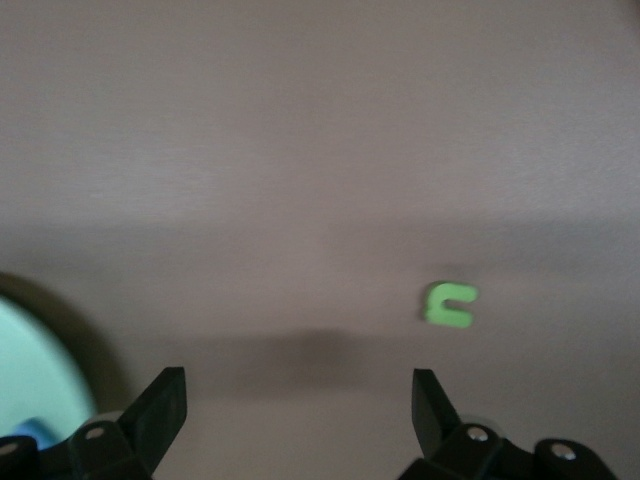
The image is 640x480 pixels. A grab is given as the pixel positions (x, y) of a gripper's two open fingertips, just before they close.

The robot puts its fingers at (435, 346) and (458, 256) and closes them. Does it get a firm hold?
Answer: Yes

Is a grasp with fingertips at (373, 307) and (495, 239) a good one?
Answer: No

